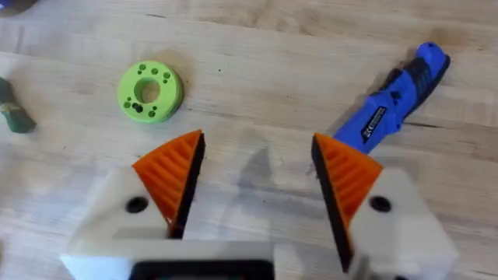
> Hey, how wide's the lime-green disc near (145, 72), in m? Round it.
0.09
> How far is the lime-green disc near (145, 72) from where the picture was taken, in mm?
400
